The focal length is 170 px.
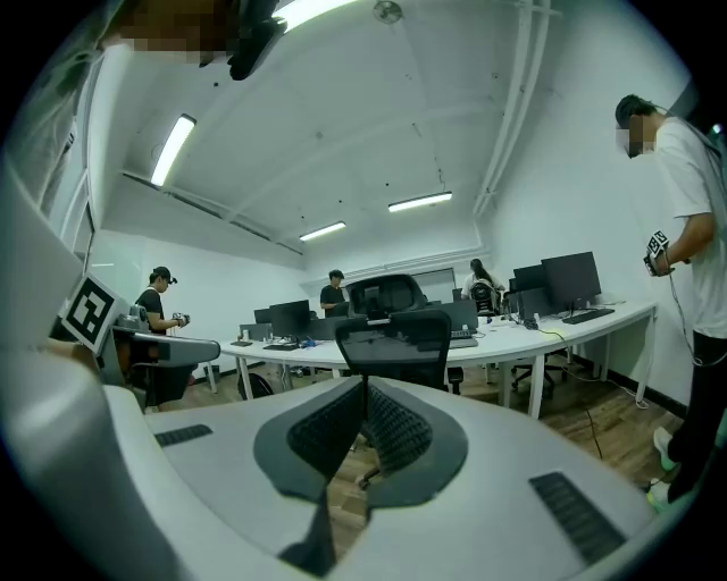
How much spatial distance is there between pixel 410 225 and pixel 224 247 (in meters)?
4.58

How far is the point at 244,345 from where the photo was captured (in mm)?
1845

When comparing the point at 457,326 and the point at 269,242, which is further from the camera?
the point at 269,242

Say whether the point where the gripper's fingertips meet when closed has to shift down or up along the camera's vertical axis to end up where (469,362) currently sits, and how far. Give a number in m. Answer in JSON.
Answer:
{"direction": "down", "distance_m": 0.316}

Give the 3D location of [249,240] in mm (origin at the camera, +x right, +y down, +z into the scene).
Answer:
(-2987, -1326, 3864)

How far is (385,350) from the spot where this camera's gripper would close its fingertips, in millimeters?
644

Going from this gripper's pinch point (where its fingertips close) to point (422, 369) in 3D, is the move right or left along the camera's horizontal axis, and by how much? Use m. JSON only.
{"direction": "right", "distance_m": 0.254}

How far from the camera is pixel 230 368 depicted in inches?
108.93

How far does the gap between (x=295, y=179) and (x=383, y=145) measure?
1700 mm

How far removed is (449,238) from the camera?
3940 millimetres

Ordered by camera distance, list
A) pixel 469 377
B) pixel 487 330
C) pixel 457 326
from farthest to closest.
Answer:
pixel 469 377
pixel 457 326
pixel 487 330

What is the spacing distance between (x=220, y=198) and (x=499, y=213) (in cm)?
573.1

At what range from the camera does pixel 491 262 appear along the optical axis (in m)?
3.63

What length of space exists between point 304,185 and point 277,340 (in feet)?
9.51

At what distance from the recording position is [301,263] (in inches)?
217.59

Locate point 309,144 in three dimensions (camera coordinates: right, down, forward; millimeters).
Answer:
(-851, -2263, 2106)

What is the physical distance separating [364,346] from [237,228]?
4632mm

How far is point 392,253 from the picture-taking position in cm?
449.7

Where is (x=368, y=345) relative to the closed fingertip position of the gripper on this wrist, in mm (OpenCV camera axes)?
(24, 187, 627)

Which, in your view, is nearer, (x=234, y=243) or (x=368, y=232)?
(x=234, y=243)

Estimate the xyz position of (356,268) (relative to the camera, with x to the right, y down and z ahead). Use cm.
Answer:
(-24.9, -65.6, 490.2)

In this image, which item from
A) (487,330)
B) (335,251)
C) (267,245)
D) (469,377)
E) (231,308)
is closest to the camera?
(487,330)

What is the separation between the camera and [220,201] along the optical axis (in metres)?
2.77

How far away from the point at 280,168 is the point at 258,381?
10.793 feet

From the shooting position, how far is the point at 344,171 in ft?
9.16

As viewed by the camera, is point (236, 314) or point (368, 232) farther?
point (368, 232)

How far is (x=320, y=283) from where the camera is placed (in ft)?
17.27
